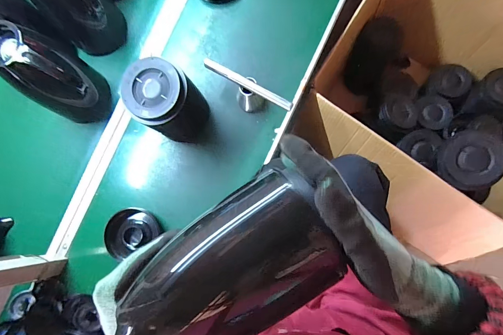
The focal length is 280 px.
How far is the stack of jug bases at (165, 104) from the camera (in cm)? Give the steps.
Opposite edges: (123, 72), (207, 126)
Actual span ~ 19.8 cm
Span in the image = sqrt((207 - 123)**2 + (126 - 72)**2) = 100 px
Depth = focal length * actual span / span in the image = 280 * 19.8 / 100 = 55.4 cm
